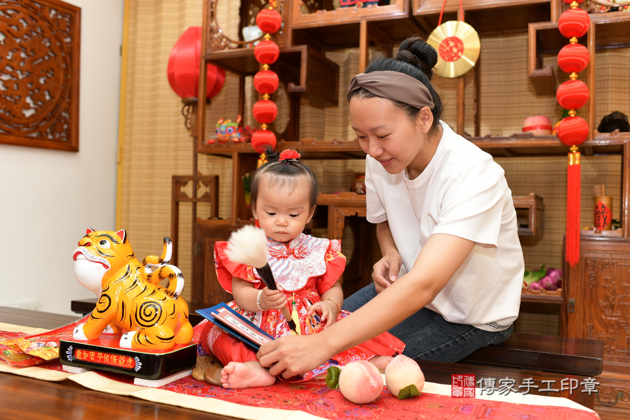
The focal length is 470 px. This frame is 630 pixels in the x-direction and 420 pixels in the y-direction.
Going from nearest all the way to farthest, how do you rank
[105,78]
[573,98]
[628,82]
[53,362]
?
[53,362] → [573,98] → [628,82] → [105,78]

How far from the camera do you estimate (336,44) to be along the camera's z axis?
304cm

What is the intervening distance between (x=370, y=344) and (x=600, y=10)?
2017 mm

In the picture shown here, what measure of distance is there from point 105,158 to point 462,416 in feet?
11.5

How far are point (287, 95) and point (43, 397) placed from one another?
256 centimetres

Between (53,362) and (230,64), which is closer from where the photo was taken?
(53,362)

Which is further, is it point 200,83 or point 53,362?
point 200,83

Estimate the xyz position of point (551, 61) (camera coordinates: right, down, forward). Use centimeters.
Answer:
(134, -84, 266)

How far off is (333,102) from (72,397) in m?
2.48

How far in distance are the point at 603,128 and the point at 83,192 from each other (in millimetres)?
3353

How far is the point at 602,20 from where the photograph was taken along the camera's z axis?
7.13 ft

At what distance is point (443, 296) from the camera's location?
144cm

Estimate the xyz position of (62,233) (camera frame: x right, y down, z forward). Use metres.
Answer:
(-1.80, 0.17, 3.36)

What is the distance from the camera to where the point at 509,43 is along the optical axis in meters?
2.78

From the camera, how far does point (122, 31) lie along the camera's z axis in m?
3.72

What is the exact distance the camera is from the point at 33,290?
3172 mm

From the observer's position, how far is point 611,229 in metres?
2.24

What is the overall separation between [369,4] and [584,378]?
2119 millimetres

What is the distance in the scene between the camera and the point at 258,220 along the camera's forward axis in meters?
1.28

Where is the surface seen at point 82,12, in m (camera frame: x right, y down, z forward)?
(-1.68, -1.43, 3.41)

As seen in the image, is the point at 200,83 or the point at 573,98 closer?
the point at 573,98

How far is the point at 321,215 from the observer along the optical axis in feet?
9.13

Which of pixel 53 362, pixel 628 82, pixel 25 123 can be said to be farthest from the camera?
pixel 25 123
